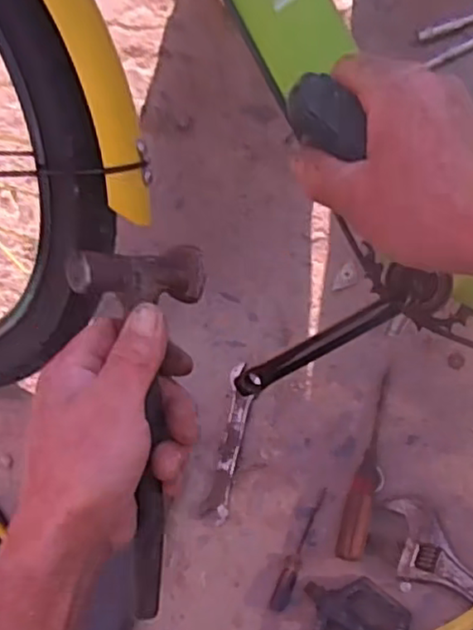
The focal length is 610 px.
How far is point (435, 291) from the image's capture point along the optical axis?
1.357 ft

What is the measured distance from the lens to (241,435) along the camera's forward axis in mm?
610

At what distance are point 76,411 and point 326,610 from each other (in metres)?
0.32

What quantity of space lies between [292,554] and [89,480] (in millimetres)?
301

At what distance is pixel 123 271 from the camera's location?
361 millimetres

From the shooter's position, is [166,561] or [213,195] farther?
[213,195]

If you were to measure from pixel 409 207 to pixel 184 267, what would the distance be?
0.14 metres

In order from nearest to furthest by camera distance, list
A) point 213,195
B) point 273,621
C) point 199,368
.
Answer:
point 273,621 < point 199,368 < point 213,195

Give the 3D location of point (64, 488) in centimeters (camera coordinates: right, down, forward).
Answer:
(-8.3, 8.6, 31.0)

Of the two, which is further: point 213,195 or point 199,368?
point 213,195

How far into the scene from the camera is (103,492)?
0.32m

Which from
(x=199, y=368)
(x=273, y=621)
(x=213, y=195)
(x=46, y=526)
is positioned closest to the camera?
(x=46, y=526)

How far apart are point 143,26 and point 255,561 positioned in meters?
0.58

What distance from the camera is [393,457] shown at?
1.861 feet

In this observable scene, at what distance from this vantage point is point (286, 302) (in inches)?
25.68

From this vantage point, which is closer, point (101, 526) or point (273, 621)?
point (101, 526)

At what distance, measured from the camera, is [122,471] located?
321mm

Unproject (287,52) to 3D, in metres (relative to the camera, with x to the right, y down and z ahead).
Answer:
(0.036, -0.146, 0.428)

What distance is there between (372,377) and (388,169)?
31.6 cm

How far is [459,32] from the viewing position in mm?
708

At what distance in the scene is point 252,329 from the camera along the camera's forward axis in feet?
2.08

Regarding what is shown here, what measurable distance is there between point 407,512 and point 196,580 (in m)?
0.21

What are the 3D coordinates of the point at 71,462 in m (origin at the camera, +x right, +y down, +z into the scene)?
(-0.078, 0.074, 0.312)
